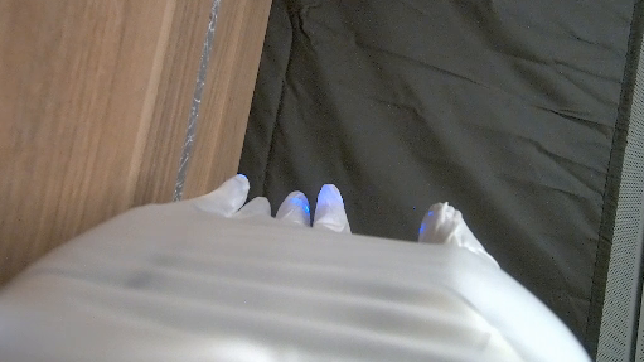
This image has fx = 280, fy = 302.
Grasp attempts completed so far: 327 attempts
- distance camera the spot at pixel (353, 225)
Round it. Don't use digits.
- Fifty-four centimetres.
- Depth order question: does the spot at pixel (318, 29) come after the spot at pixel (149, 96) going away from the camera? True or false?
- True.
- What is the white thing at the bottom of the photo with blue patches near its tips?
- A white-covered hand with fingers
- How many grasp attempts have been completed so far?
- So far, 327 grasp attempts have been completed.
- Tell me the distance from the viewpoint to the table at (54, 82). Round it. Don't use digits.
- Eleven centimetres.
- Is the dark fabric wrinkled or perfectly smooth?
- Slightly wrinkled
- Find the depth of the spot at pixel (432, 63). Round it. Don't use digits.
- Fifty-nine centimetres.
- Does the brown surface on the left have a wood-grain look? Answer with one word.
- Yes
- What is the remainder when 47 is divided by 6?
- The remainder when 47 is divided by 6 is 5.
